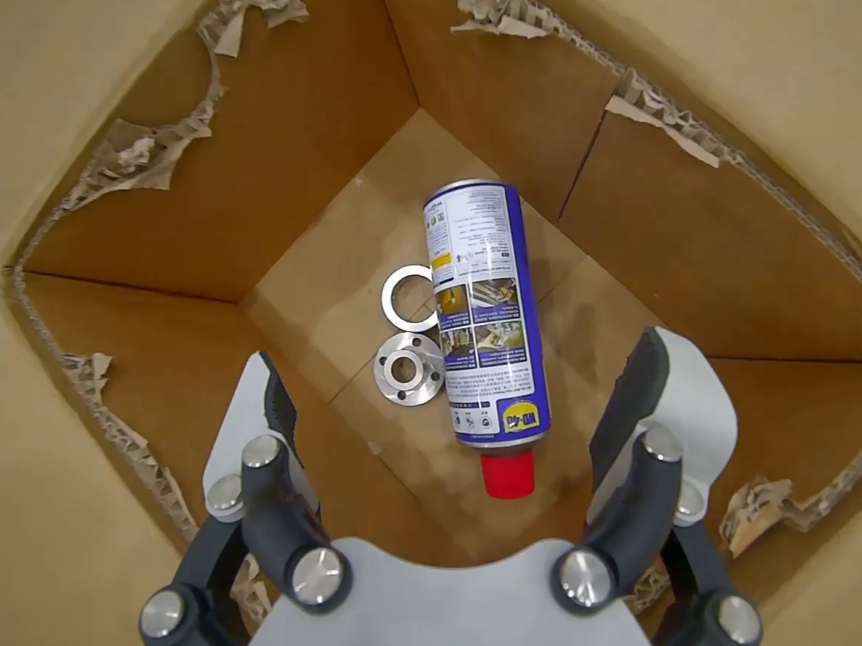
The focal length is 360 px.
Jaw opening for the blue spray can near x=484, y=317?
5.9 cm
Measure longest side of the blue spray can near x=484, y=317.
18.9 cm
Nearer to camera: the round flange near x=408, y=369, or the blue spray can near x=484, y=317?
The blue spray can
